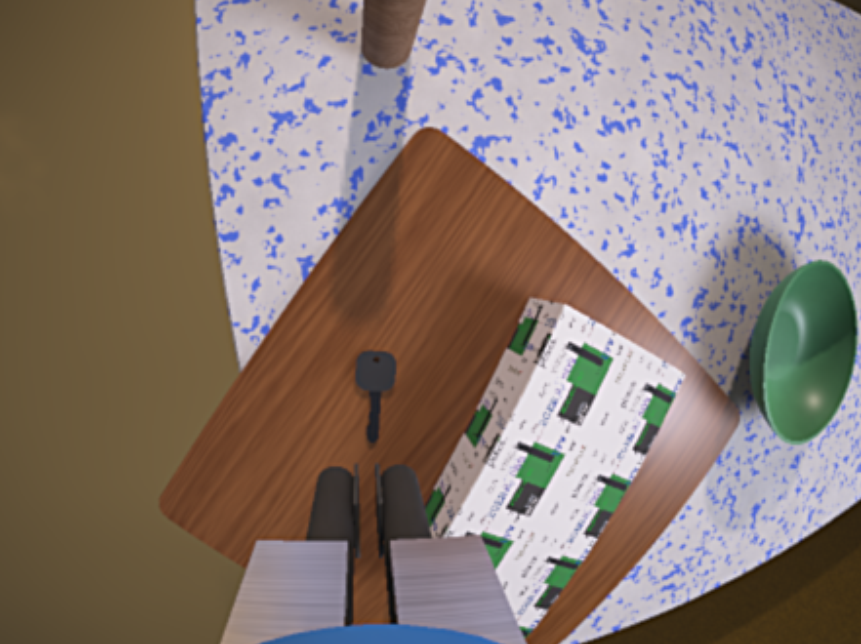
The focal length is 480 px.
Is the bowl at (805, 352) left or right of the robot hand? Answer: It's right for the bowl at (805, 352).
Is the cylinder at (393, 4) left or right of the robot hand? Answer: It's right for the cylinder at (393, 4).
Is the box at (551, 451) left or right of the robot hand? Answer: It's right for the box at (551, 451).
